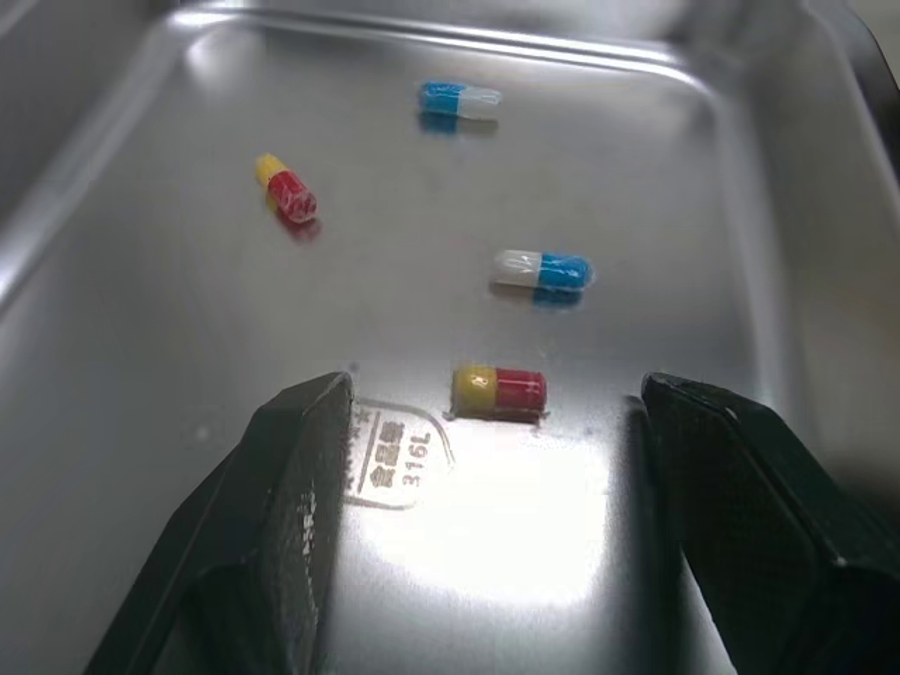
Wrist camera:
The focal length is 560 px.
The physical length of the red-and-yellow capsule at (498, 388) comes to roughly 1.7 cm.
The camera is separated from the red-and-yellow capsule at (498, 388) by 10.0 cm.
